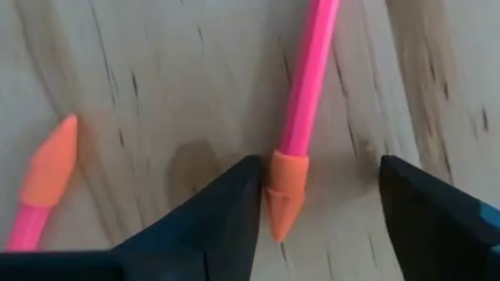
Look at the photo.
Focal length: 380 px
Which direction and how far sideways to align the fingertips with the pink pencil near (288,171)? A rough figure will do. Left by 1 cm.
